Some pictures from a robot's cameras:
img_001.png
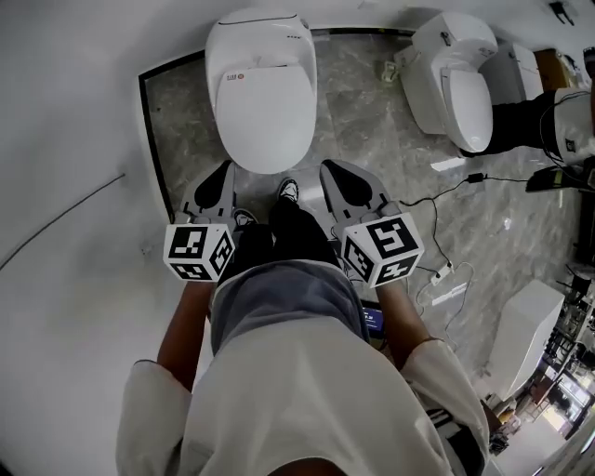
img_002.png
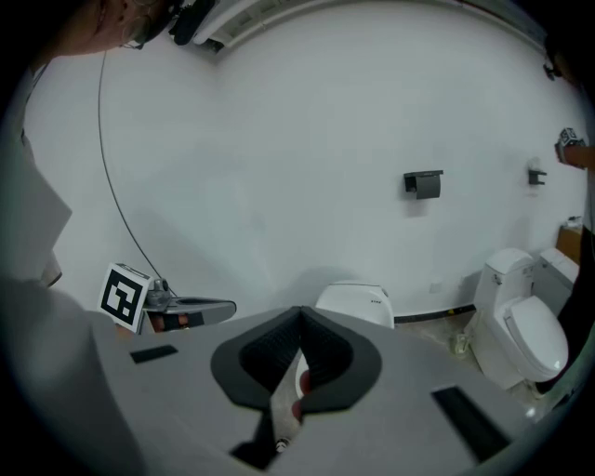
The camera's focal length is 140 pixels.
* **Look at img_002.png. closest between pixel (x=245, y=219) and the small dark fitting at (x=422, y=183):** the small dark fitting at (x=422, y=183)
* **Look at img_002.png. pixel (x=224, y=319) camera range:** 6.9 in
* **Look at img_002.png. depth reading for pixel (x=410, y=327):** 32.6 in
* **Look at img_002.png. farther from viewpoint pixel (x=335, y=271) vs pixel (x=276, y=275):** pixel (x=276, y=275)
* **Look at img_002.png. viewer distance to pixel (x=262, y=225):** 38.9 in
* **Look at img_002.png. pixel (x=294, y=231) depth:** 36.3 in
